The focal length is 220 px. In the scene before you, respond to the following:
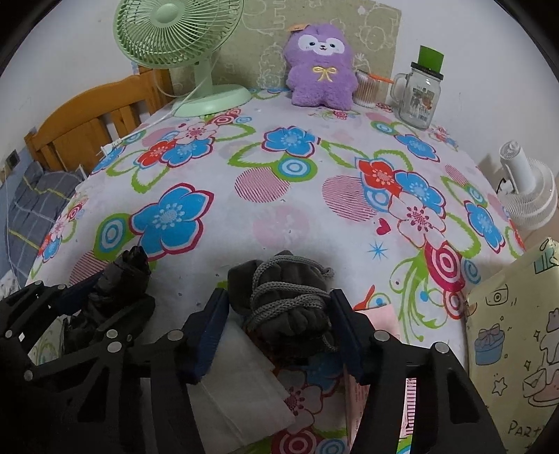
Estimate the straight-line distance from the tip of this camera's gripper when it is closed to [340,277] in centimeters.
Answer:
4.8

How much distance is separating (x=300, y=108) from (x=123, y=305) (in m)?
0.391

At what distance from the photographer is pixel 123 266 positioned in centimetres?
11.4

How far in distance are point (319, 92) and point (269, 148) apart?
191 mm

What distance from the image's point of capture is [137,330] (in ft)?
0.338

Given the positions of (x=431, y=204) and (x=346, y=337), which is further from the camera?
(x=431, y=204)

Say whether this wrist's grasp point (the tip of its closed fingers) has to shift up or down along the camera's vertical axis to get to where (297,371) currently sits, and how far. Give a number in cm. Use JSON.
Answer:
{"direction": "down", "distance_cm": 4.2}

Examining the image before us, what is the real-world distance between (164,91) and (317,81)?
39.0 cm

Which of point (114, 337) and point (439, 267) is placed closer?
point (114, 337)

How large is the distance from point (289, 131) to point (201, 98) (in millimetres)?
218

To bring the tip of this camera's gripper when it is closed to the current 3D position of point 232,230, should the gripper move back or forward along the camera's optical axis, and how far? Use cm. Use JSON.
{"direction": "forward", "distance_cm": 4.3}

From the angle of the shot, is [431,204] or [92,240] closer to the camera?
[92,240]

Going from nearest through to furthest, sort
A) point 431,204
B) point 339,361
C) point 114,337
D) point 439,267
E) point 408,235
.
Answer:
point 114,337
point 339,361
point 439,267
point 408,235
point 431,204

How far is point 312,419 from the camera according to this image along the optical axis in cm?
9.2

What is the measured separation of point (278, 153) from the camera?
241mm

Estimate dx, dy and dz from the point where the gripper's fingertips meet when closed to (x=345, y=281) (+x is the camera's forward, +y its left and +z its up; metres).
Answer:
(0.017, -0.047, 0.007)

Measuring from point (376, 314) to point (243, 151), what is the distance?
22.2 centimetres

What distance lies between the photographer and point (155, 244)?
16.3 cm

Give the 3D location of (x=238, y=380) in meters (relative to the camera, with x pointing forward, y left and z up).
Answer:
(0.089, 0.019, -0.070)

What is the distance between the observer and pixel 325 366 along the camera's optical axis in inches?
4.41

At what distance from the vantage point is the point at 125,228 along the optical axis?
0.571 ft

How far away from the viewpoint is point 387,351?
0.205 feet

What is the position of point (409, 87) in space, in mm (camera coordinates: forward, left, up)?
(288, -262, 302)

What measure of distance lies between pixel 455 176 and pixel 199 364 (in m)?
0.381

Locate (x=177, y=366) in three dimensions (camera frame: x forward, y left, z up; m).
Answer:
(0.058, 0.034, -0.043)

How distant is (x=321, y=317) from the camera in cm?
9.6

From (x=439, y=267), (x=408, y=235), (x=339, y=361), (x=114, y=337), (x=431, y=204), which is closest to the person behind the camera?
(x=114, y=337)
